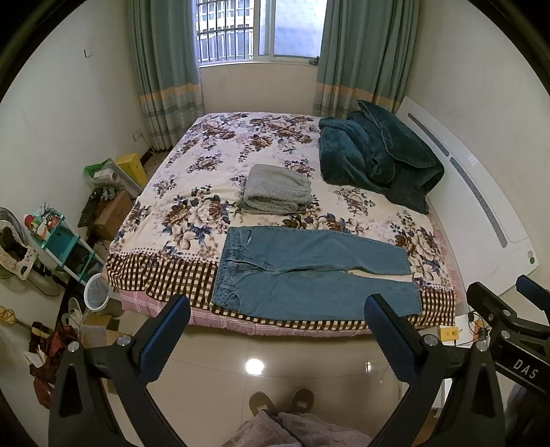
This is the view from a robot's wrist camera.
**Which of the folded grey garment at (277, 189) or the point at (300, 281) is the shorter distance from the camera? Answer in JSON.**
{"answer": "point at (300, 281)"}

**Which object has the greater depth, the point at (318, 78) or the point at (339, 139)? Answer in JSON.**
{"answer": "point at (318, 78)"}

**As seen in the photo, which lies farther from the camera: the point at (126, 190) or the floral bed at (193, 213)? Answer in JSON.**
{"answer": "point at (126, 190)"}

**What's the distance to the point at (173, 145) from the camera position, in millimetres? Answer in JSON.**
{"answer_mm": 2027}

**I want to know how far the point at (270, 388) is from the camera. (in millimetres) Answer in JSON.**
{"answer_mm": 904}

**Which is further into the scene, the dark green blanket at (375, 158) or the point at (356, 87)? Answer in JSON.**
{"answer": "point at (356, 87)"}

